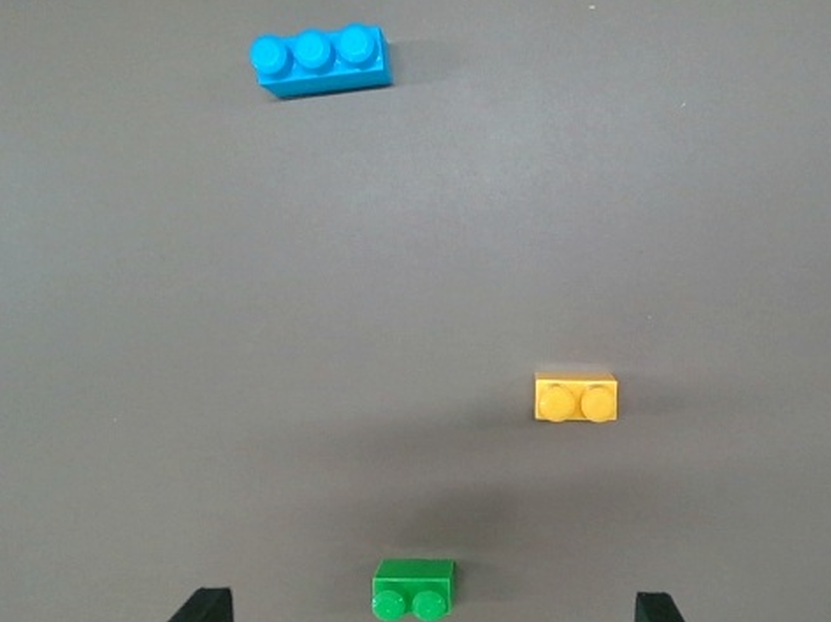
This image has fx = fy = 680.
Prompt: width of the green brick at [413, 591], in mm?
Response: 65mm

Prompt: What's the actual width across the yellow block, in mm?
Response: 33mm

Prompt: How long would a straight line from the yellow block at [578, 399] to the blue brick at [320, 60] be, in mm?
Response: 309mm

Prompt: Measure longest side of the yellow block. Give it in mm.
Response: 62mm

